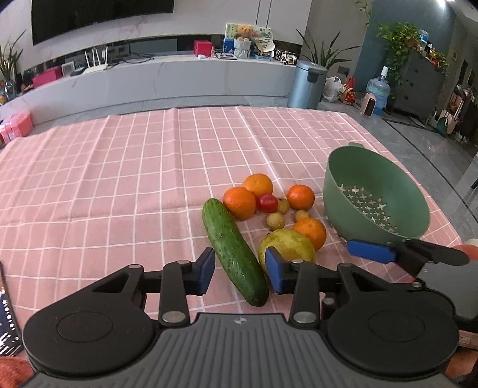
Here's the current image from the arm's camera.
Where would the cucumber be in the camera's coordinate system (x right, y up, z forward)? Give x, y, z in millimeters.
(1, -71, 228)
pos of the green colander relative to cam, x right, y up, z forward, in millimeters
(255, -7, 374)
